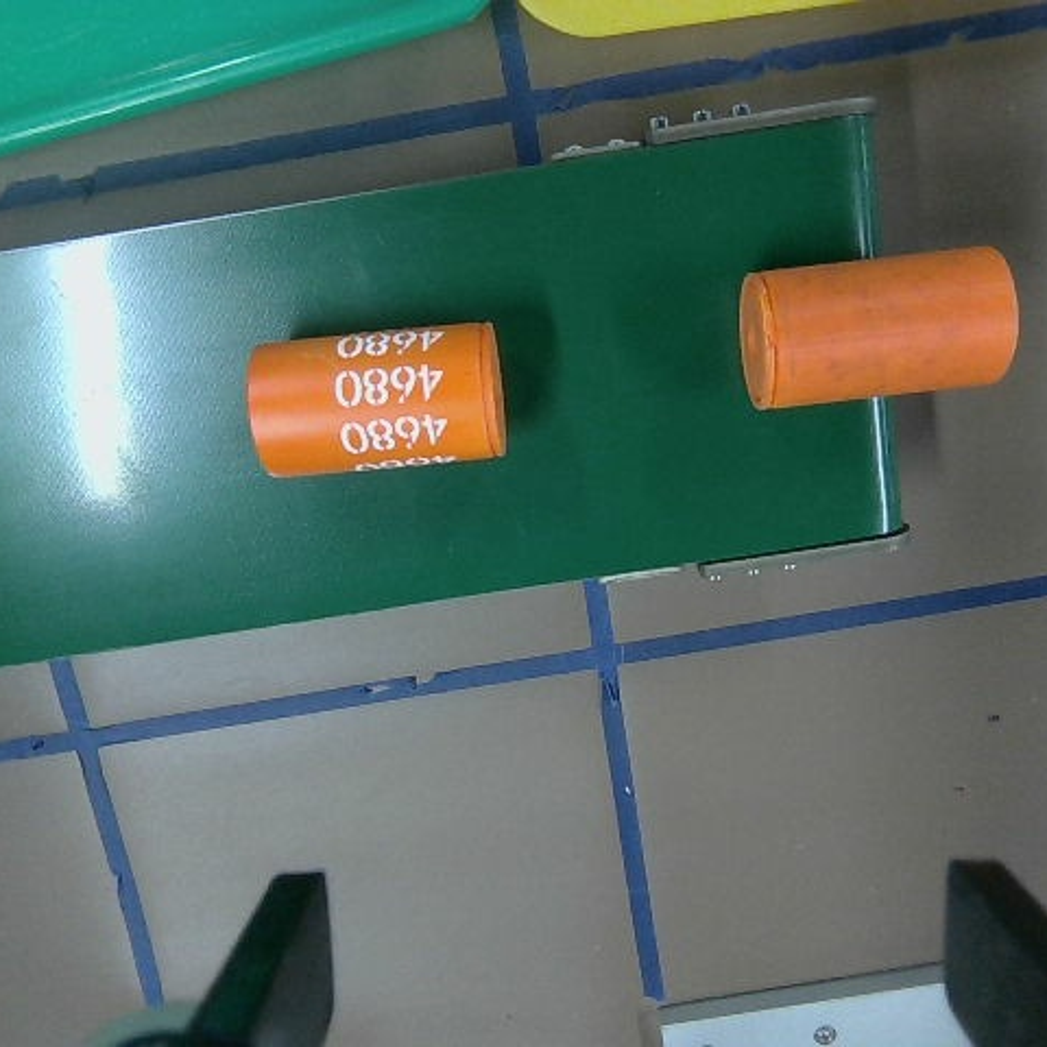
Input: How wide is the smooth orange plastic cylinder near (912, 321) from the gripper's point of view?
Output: About 0.043m
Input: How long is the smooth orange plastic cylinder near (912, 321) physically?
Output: About 0.087m
